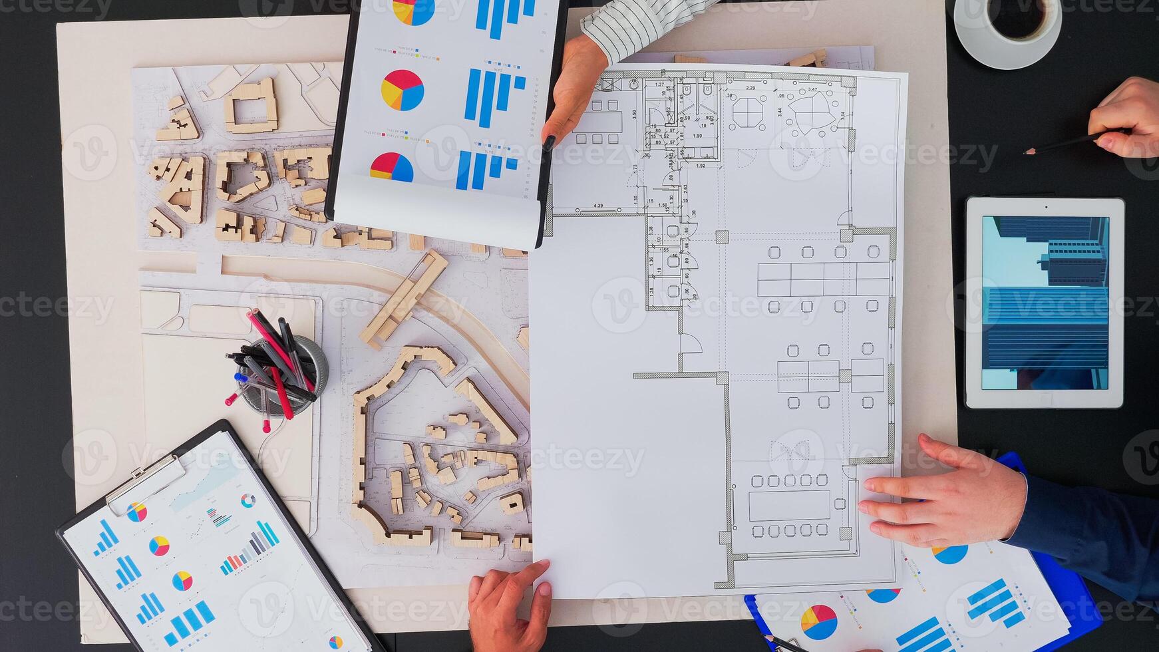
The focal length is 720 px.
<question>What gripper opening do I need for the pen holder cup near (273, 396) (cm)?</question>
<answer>9.0</answer>
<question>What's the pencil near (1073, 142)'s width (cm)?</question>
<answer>0.7</answer>
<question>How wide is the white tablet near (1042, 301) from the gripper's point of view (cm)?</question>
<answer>18.1</answer>
